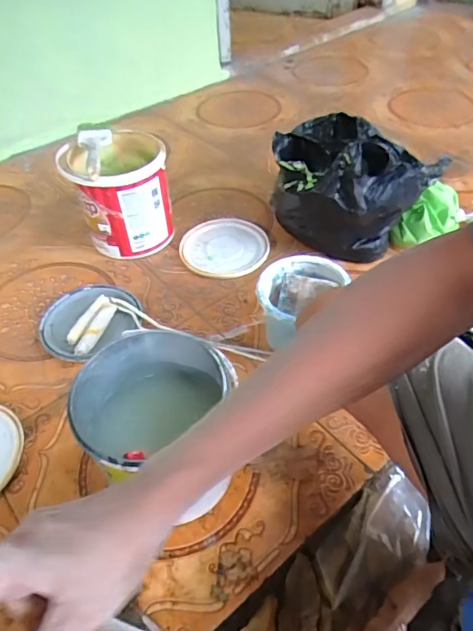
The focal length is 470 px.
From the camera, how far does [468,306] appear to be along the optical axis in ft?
0.951

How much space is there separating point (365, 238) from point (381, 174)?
0.413 ft

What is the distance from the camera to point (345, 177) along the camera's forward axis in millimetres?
798

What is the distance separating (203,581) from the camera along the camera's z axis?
56.8 cm

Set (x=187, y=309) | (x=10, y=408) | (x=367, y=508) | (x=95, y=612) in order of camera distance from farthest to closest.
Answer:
(x=187, y=309), (x=10, y=408), (x=367, y=508), (x=95, y=612)

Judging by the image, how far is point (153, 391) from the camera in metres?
0.643

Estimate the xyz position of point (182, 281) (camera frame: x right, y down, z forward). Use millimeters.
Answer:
(-105, -66, 922)

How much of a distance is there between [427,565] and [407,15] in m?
2.228

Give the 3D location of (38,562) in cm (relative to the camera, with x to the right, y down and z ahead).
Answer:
(-10.2, 12.7, 24.2)

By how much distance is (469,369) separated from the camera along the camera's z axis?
464mm

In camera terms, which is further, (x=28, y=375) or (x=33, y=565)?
(x=28, y=375)

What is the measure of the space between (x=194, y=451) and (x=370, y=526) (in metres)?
0.436

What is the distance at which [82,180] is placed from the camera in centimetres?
84.6

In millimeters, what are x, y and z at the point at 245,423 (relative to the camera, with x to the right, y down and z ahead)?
(5, 62, 269)

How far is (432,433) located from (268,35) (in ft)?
7.375

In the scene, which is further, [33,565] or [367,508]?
[367,508]

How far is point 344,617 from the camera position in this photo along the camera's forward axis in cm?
53.6

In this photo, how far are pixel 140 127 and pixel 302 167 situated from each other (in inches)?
28.74

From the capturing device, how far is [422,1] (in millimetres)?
2151

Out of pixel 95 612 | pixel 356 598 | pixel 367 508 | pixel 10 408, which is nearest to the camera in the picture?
pixel 95 612

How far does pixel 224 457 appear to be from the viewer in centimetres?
26.5

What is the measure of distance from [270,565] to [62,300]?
588mm

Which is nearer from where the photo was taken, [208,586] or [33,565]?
[33,565]
